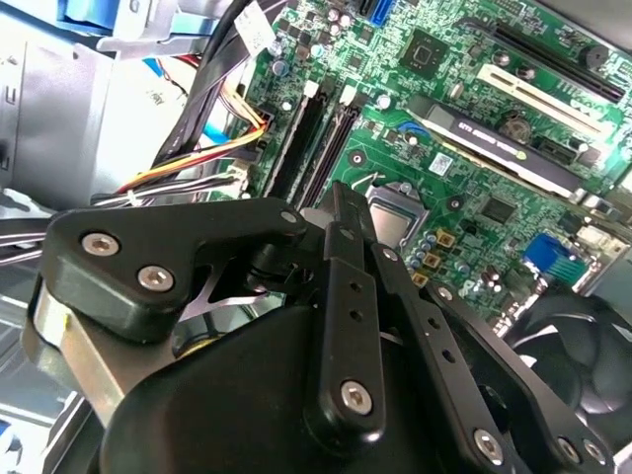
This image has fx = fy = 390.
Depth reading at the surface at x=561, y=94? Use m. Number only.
0.233

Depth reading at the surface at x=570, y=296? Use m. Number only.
0.219

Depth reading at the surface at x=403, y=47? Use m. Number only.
0.225

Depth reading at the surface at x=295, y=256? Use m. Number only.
0.115

